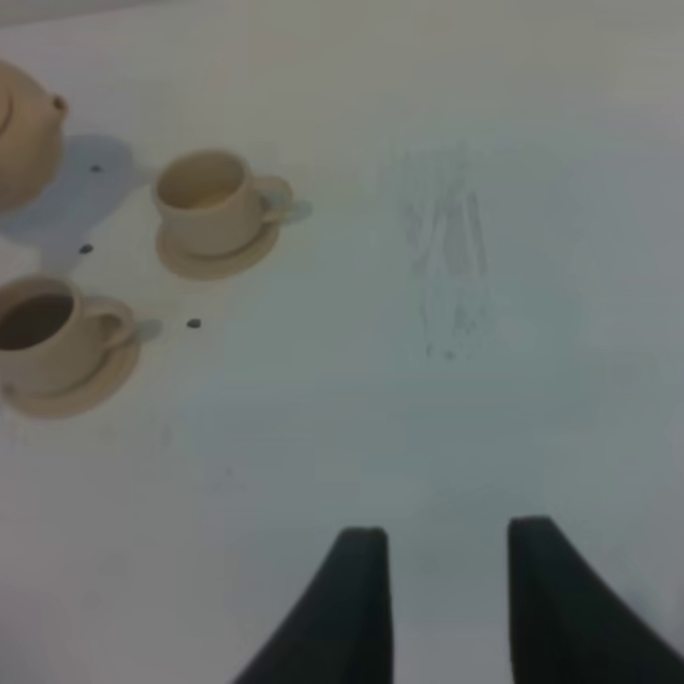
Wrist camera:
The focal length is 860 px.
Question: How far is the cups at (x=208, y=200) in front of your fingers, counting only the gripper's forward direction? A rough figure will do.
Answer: 36 centimeters

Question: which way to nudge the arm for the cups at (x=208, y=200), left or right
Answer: left

